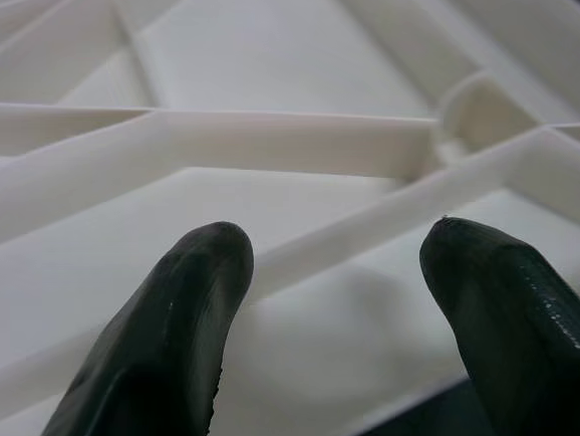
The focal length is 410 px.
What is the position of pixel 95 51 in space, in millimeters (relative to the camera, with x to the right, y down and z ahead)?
(-89, -76, 187)

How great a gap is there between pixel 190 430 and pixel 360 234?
3.21 inches

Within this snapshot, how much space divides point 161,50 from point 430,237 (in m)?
0.150

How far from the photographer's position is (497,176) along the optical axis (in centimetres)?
13.1

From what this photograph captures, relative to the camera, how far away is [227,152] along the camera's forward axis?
15.1 centimetres

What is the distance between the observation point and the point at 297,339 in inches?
4.76

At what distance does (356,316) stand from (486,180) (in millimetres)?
62

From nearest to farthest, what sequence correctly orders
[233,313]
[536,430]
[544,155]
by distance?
[536,430]
[233,313]
[544,155]

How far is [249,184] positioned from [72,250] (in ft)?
0.217

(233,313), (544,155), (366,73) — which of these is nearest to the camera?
(233,313)

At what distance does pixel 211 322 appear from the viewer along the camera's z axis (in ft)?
0.236

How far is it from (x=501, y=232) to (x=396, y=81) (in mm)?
102

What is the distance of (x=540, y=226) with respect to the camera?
12.8 centimetres

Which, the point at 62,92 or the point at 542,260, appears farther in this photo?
the point at 62,92

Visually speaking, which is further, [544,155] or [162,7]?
[162,7]

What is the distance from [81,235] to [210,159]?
0.174 feet

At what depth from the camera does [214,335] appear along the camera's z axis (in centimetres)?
7.4

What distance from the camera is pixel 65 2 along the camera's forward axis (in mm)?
188

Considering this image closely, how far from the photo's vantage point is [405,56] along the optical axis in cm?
16.6

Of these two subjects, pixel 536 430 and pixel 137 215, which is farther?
pixel 137 215

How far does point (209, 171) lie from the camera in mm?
155

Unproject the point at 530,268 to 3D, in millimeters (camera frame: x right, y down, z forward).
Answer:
(39, 8, 65)

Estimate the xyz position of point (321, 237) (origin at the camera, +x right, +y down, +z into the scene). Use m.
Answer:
(0.010, 0.006, 0.126)
